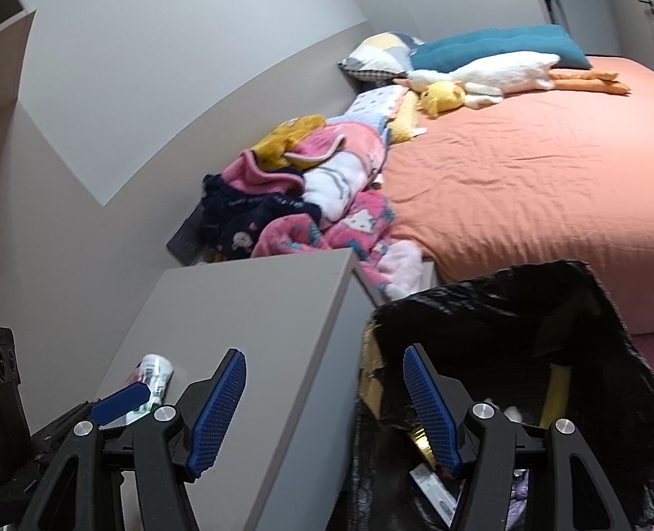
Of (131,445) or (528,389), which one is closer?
(131,445)

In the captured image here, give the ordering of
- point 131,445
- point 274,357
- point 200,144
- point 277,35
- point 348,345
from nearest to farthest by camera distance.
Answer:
point 131,445
point 274,357
point 348,345
point 200,144
point 277,35

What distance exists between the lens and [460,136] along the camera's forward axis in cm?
94.5

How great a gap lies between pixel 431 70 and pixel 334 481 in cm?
163.5

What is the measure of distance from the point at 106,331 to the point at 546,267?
0.786m

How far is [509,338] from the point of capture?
38.5 cm

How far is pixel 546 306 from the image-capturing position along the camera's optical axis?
0.331 metres

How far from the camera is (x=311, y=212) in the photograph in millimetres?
607

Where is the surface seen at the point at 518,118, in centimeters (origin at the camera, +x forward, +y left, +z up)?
(85.5, -70.9, 55.4)

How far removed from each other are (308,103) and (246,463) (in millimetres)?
1291

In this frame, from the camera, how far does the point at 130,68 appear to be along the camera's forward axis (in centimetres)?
53.1

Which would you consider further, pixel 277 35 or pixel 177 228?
pixel 277 35

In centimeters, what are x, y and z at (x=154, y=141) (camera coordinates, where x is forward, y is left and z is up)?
(61.7, 42.8, 31.5)

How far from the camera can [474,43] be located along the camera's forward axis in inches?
46.02

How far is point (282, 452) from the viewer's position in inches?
9.57

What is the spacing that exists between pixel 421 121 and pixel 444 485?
1263 millimetres

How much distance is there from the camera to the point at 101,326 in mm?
502

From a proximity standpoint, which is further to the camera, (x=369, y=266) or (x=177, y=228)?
(x=177, y=228)

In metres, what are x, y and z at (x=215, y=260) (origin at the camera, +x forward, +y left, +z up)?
(0.745, 0.289, 0.014)

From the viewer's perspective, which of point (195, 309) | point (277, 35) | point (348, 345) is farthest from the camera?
point (277, 35)

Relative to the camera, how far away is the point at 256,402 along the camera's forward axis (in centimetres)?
28.3

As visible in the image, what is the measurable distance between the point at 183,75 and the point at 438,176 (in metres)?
0.819

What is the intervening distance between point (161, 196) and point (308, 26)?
126.0 cm
